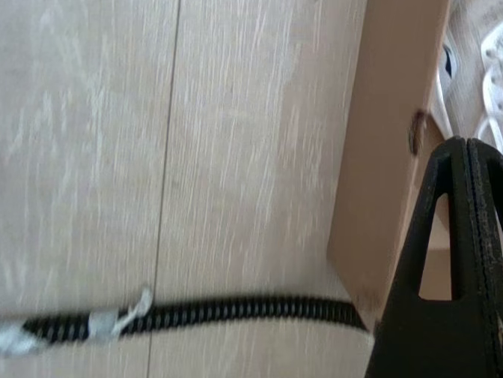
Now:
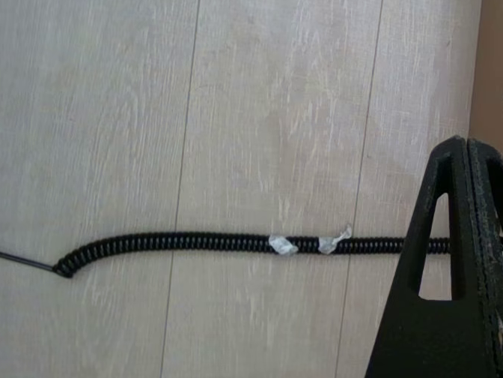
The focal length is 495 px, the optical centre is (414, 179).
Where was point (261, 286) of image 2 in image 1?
out of view
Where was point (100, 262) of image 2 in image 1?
out of view
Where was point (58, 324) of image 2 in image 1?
out of view
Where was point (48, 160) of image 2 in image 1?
out of view
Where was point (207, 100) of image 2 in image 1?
out of view
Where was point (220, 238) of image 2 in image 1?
out of view
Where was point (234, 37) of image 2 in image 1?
out of view
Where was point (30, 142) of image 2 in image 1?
out of view
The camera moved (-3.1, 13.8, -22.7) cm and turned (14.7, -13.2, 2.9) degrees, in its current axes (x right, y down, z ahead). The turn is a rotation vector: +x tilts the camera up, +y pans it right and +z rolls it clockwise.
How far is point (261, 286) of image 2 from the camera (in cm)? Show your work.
Same point in image 1: out of view, so can't triangulate
Depth by eye ≈ 60.8 cm
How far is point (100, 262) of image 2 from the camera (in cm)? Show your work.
Same point in image 1: out of view, so can't triangulate
Depth by eye ≈ 57.3 cm
